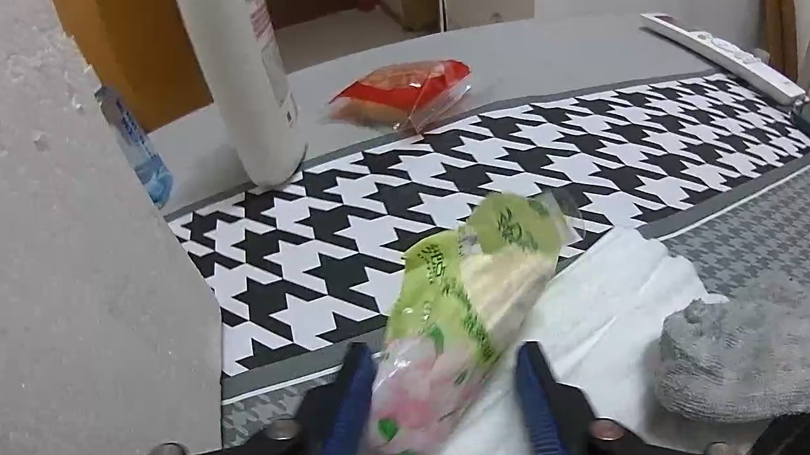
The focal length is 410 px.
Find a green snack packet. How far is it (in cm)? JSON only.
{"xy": [473, 310], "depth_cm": 10.7}
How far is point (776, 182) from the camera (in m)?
0.183
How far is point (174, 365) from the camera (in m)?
0.103
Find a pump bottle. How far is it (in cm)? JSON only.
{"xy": [229, 41], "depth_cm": 14.7}
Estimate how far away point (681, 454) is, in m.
0.067
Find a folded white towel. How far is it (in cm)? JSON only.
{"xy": [605, 310], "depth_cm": 13.4}
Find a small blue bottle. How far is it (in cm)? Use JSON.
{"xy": [137, 146], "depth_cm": 19.8}
